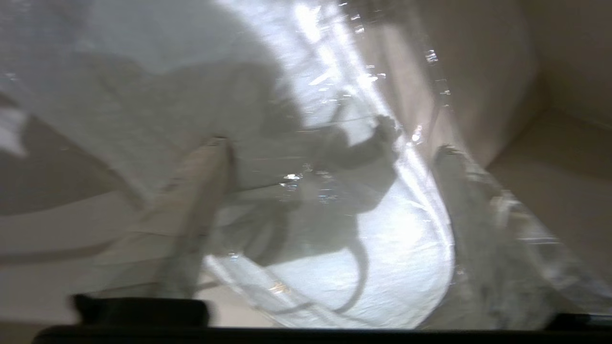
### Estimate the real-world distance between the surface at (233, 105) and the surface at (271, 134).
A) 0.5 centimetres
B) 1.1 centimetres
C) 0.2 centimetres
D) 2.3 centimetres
D

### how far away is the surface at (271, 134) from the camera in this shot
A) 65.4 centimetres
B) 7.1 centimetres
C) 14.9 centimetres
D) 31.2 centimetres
C

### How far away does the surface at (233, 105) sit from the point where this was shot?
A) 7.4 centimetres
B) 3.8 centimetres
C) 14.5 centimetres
C

